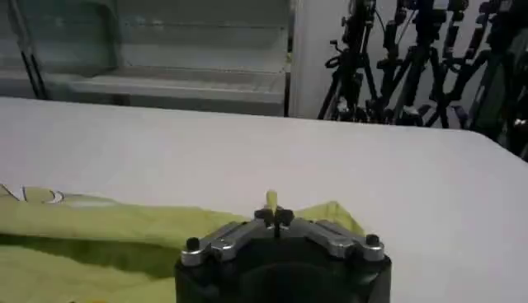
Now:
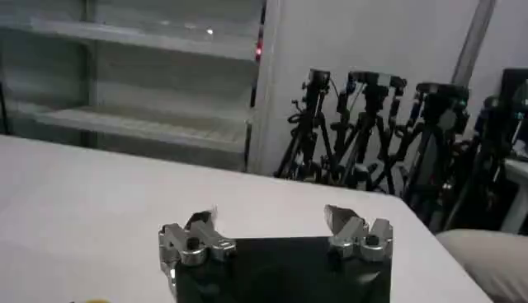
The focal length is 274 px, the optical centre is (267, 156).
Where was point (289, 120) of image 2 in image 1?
[327, 65]
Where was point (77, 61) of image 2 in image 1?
[100, 24]
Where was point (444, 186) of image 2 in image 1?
[516, 122]
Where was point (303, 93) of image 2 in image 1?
[342, 31]
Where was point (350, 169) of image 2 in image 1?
[399, 112]
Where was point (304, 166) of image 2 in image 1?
[347, 113]
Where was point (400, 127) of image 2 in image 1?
[457, 59]
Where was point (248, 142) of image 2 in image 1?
[288, 90]
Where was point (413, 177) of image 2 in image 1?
[475, 114]
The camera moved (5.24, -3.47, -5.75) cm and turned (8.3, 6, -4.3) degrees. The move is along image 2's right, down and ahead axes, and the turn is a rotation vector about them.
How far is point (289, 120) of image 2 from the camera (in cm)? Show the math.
Match in image 1: (327, 65)
Lens distortion: small
With the camera's turn undone = (327, 65) rotated by (-8.3, -6, 4.3) degrees = (301, 112)
Disparity in x = 301 − 289 = 12 px
Pixels from centre = 301 − 267 = 34 px
Depth = (focal length × move right − pixels from centre × move ahead) ÷ disparity = (274 × 5.24 − 34 × (-5.75)) ÷ 12 = (1435.76 − (-195.5)) ÷ 12 = 1631.26 ÷ 12 = 135.9 cm
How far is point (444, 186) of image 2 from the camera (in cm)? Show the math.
Match in image 1: (516, 122)
Lens distortion: small
With the camera's turn undone = (516, 122) rotated by (-8.3, -6, 4.3) degrees = (468, 179)
Disparity in x = 468 − 444 = 24 px
Pixels from centre = 468 − 267 = 201 px
Depth = (focal length × move right − pixels from centre × move ahead) ÷ disparity = (274 × 5.24 − 201 × (-5.75)) ÷ 24 = (1435.76 − (-1155.75)) ÷ 24 = 2591.51 ÷ 24 = 108.0 cm
